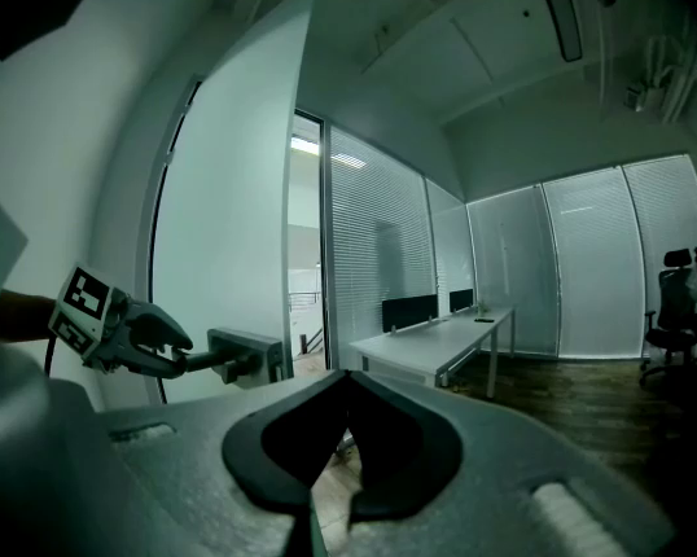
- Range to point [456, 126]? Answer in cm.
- It's roughly 249.1 cm from the lens.
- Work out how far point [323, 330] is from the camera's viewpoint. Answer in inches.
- Roughly 44.6 in from the viewpoint.
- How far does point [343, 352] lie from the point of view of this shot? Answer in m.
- The depth is 1.194 m.
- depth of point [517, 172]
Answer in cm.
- Around 193.2 cm.
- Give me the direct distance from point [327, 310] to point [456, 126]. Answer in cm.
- My estimate is 361.2 cm.
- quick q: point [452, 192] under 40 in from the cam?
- Nope
